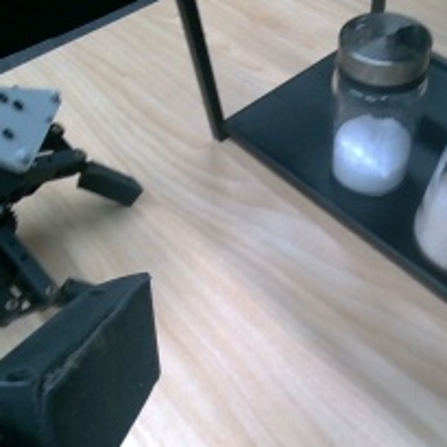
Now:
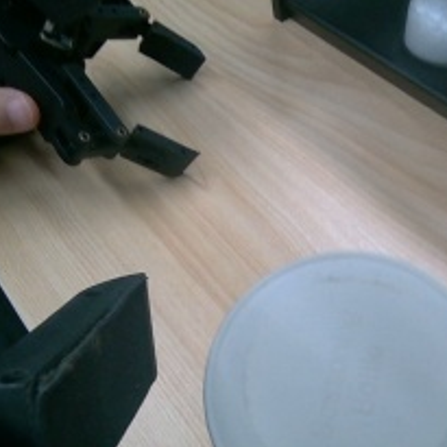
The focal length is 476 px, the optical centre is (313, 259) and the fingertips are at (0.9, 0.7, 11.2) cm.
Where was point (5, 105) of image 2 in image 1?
out of view
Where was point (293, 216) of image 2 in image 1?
[222, 356]
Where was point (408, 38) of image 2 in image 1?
[335, 170]
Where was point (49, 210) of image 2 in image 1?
out of view
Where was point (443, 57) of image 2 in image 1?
[367, 188]
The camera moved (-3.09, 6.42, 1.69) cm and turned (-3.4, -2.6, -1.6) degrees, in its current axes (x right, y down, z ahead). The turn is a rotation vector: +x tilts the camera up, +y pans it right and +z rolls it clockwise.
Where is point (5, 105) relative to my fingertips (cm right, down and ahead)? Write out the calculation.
In image 1: out of view, so can't triangulate
Depth: about 22.6 cm
Right of the camera: about -14.8 cm
Down from the camera: about -7.4 cm
Offset = (right, down, depth) - fingertips = (-14.8, -7.4, 22.6) - (0.9, 0.7, 11.2) = (-15.7, -8.1, 11.4) cm
Between the fingers? no
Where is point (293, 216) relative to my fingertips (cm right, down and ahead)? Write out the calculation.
In image 1: (222, 356)
Lens distortion: small
With the camera's turn undone = (222, 356) rotated by (3.4, 2.6, 1.6) degrees = (243, 324)
Parallax in y = 324 - 216 = 108 px
Pixels from centre = 324 - 259 = 65 px
Depth = (focal length * move down - pixels from centre * move ahead) / parallax = (476 * 6.42 - 65 * 1.69) / 108 = (3055.92 - 109.85) / 108 = 2946.07 / 108 = 27.3 cm
Right of the camera = (x - centre x) * depth / focal length = (293 - 313) * 27.3 / 476 = -1.1 cm
Down from the camera = (y - centre y) * depth / focal length = (216 - 259) * 27.3 / 476 = -2.5 cm
Offset = (right, down, depth) - fingertips = (-1.1, -2.5, 27.3) - (0.9, 0.7, 11.2) = (-2.0, -3.2, 16.1) cm
Between the fingers? no
